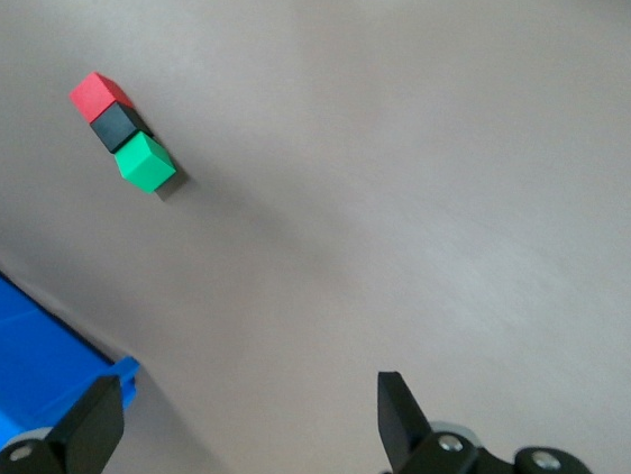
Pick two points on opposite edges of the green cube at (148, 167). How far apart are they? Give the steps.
Real span ≈ 4.7 cm
Opposite edges: (126, 142), (161, 183)
Apparent span = √((161 − 126)² + (183 − 142)²) = 54 px
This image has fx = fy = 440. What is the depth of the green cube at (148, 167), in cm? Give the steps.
Distance = focal length × real span ÷ apparent span = 440 × 4.7 ÷ 54 = 38.3 cm
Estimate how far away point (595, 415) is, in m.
0.36
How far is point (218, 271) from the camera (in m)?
0.42
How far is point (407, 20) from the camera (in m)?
0.38
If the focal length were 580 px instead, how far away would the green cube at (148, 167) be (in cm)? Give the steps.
Distance = focal length × real span ÷ apparent span = 580 × 4.7 ÷ 54 = 50.5 cm
